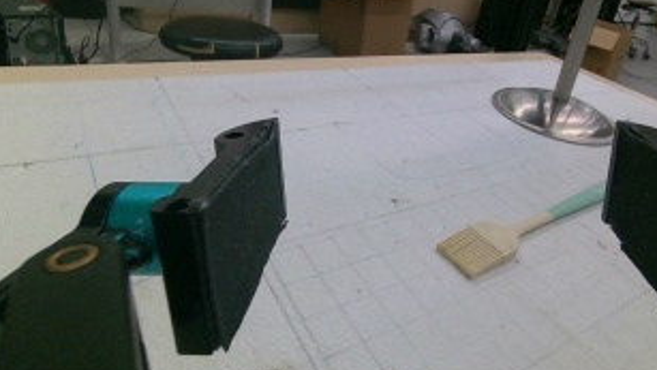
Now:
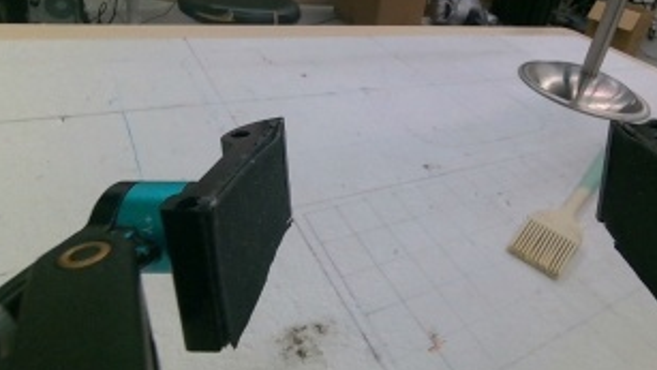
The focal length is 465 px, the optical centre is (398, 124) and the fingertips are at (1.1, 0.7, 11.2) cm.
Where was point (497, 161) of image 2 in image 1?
[466, 192]
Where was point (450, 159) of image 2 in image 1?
[419, 192]
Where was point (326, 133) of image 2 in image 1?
[294, 171]
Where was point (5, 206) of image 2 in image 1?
out of view
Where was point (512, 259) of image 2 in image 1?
[477, 294]
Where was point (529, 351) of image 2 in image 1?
out of view
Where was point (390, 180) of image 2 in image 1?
[357, 216]
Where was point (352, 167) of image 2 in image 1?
[319, 205]
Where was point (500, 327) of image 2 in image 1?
[461, 365]
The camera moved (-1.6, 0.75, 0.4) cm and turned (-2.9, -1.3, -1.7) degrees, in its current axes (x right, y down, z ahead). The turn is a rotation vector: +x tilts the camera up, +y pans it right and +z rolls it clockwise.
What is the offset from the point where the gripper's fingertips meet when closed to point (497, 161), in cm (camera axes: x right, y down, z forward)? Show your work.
In image 1: (466, 192)
Lens distortion: small
Corrected for the turn = (466, 192) rotated by (2.9, 1.3, 1.7) degrees = (475, 170)
Shift in x = 475 - 497 = -22 px
Pixels from centre = 475 - 398 = 77 px
Depth = (focal length · move right - pixels from centre · move ahead) / shift = (465 · (-1.6) - 77 · 0.4) / (-22) = (-744 - 30.8) / (-22) = -774.8 / (-22) = 35.2 cm
Right of the camera = (x - centre x) · depth / focal length = (497 - 398) · 35.2 / 465 = 7.5 cm
Down from the camera = (y - centre y) · depth / focal length = (161 - 124) · 35.2 / 465 = 2.8 cm
From the fingertips = (right, down, depth) - fingertips = (7.5, 2.8, 35.2) - (1.1, 0.7, 11.2) = (6.4, 2.1, 24.0) cm
Between the fingers? no
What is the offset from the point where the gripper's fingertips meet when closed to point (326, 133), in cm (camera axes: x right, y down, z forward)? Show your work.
In image 1: (294, 171)
Lens distortion: small
Corrected for the turn = (294, 171) rotated by (2.9, 1.3, 1.7) degrees = (304, 144)
Shift in x = 304 - 326 = -22 px
Pixels from centre = 304 - 398 = -94 px
Depth = (focal length · move right - pixels from centre · move ahead) / shift = (465 · (-1.6) - (-94) · 0.4) / (-22) = (-744 - (-37.6)) / (-22) = -706.4 / (-22) = 32.1 cm
Right of the camera = (x - centre x) · depth / focal length = (326 - 398) · 32.1 / 465 = -5.0 cm
Down from the camera = (y - centre y) · depth / focal length = (133 - 124) · 32.1 / 465 = 0.6 cm
From the fingertips = (right, down, depth) - fingertips = (-5.0, 0.6, 32.1) - (1.1, 0.7, 11.2) = (-6.1, -0.1, 20.9) cm
Between the fingers? no
